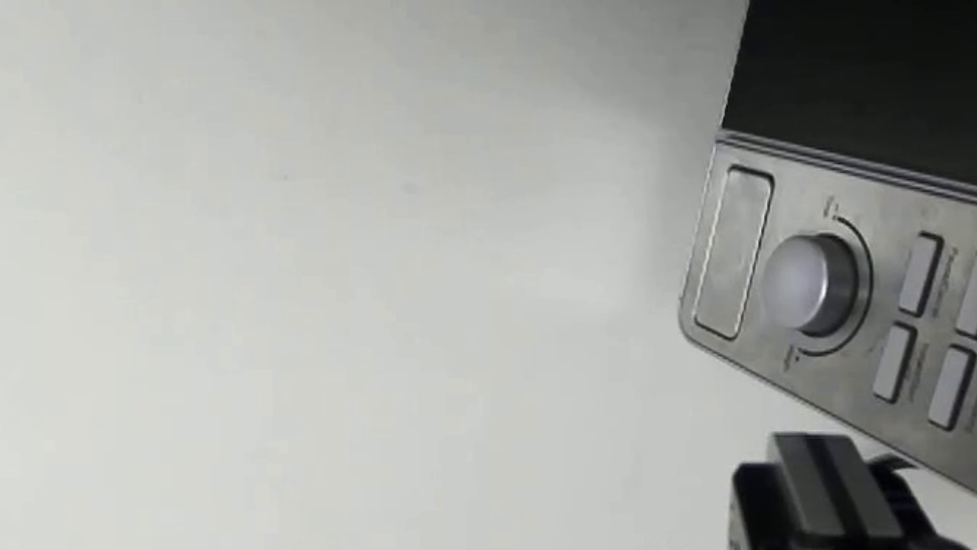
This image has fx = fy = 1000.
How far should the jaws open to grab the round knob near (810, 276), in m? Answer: About 0.032 m.
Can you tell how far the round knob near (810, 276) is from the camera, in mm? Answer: About 312 mm.
